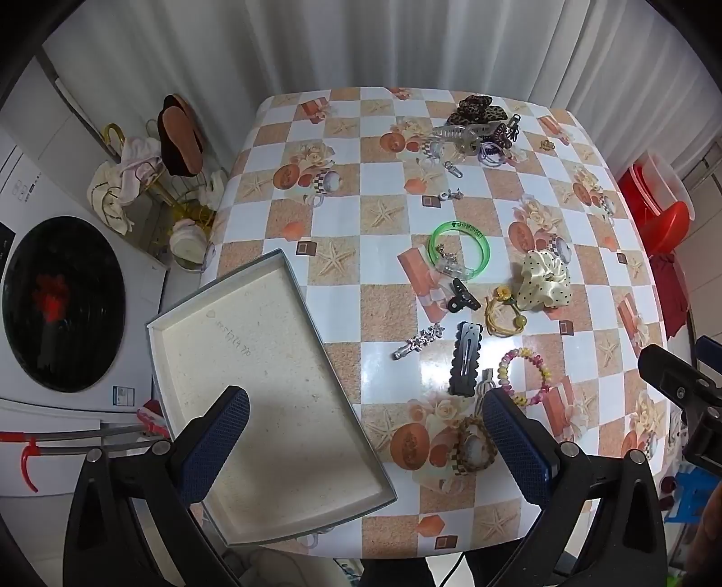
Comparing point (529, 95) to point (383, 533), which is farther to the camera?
point (529, 95)

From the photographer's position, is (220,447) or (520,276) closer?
(220,447)

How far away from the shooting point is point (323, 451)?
26.2 cm

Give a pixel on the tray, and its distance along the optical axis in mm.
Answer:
(252, 361), 291 mm

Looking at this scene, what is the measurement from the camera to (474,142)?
0.363 m

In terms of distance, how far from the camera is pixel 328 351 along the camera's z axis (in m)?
0.299

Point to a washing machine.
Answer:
(63, 302)

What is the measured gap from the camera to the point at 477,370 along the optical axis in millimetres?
285

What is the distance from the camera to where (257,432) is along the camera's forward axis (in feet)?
0.879

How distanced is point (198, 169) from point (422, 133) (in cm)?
64.2

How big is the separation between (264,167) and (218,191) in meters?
0.587

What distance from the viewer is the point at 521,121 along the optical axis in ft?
1.350

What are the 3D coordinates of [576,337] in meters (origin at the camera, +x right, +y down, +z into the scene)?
(0.279, 0.038, 0.286)

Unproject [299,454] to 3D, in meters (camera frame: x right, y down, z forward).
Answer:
(-0.068, 0.154, 0.261)

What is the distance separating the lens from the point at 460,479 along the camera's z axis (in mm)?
250

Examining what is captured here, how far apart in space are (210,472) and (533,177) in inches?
20.41

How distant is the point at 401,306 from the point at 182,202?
1126 millimetres

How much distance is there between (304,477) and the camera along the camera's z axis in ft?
0.832
